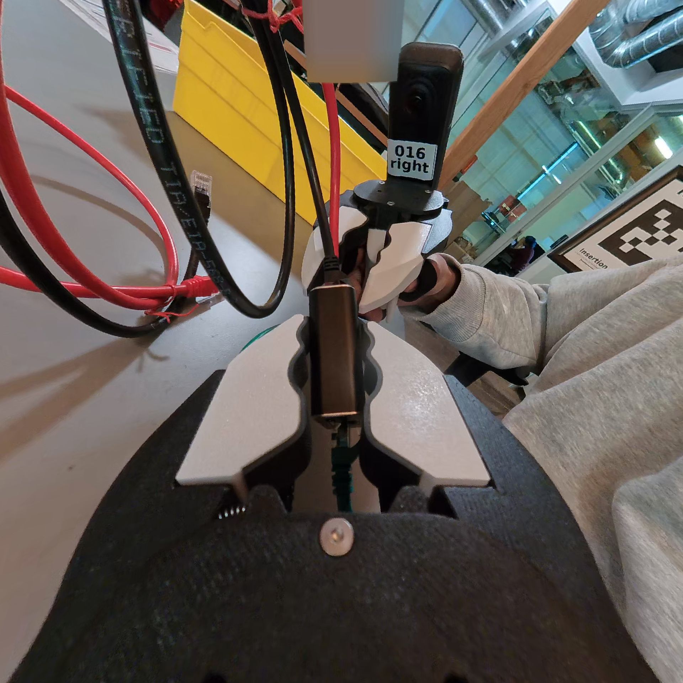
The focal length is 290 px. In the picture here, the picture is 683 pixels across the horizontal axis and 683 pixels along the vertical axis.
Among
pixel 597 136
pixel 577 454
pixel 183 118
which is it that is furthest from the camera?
pixel 597 136

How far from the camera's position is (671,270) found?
0.285 metres

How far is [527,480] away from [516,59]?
6.369 metres

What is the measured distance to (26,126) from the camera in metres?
0.197

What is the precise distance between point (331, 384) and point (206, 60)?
1.309 ft

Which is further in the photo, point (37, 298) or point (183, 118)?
point (183, 118)

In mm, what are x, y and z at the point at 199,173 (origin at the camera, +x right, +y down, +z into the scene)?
(-138, -163, 278)

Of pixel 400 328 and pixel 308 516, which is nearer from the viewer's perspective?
pixel 308 516

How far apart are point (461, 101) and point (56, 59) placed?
614.6 centimetres

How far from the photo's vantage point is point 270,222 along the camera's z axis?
327mm

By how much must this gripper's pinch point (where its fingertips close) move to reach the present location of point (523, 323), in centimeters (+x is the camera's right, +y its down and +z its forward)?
(22.9, -1.4, 21.4)

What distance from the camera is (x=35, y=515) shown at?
0.317 feet

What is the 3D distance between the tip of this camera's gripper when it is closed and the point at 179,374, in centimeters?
9.2

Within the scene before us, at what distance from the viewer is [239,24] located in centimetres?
255.3

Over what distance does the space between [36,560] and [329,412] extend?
4.07 inches

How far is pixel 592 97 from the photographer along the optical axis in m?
3.732

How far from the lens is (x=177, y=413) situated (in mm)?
79

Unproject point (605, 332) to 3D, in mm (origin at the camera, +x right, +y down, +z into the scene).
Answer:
(270, -9, 293)

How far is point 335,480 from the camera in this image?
115 mm

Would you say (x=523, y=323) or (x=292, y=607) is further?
(x=523, y=323)

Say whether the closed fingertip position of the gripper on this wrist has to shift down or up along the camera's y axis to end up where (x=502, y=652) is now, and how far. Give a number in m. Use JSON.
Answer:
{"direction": "down", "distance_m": 0.051}

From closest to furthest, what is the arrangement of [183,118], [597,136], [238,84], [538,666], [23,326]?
[538,666] < [23,326] < [238,84] < [183,118] < [597,136]

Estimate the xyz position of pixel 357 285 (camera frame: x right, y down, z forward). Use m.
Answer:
(0.014, -0.048, 0.242)

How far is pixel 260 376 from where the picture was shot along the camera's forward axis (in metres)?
0.092

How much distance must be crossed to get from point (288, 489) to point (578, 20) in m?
3.194

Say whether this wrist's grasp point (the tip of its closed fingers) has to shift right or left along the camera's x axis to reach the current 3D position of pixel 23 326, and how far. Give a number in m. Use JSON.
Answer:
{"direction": "left", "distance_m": 0.139}

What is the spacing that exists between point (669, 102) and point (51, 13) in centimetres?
425.7
